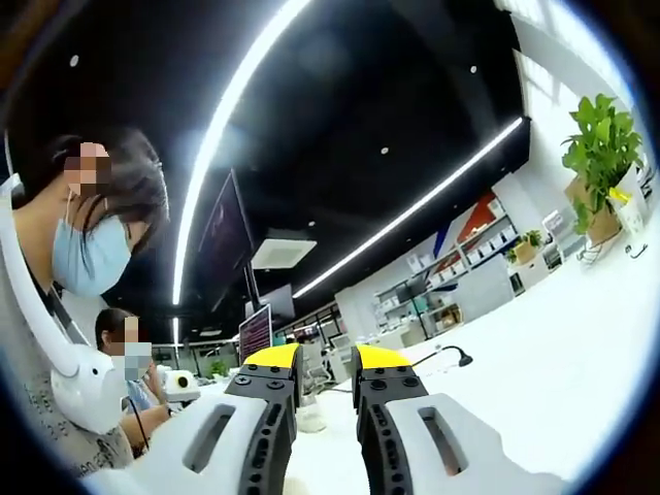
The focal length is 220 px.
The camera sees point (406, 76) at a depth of 63.2 in.
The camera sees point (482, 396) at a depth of 7.9 in.
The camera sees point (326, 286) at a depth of 202.9 in.
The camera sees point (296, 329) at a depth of 193.4 in.
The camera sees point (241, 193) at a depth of 92.2 in.
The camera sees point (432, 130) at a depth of 90.5 in.
